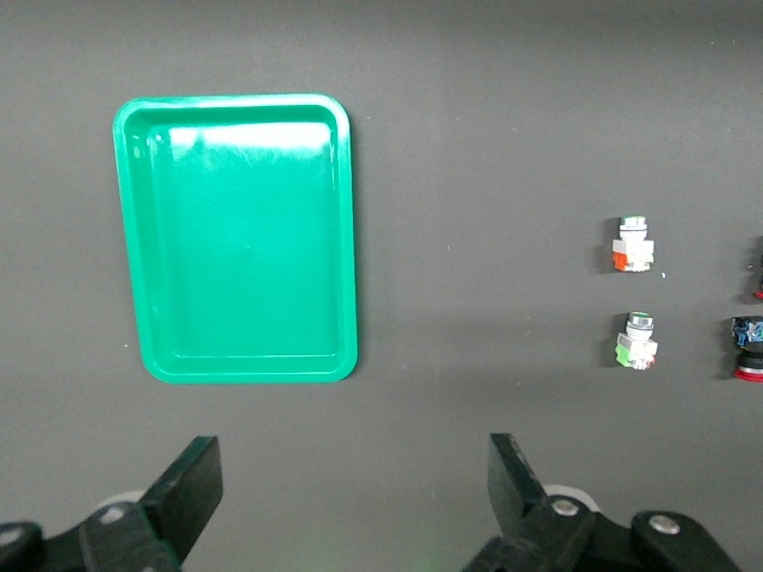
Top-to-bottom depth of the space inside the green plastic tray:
28 mm
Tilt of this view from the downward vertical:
11 degrees
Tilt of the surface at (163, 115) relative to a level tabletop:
53 degrees
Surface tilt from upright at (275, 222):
90 degrees
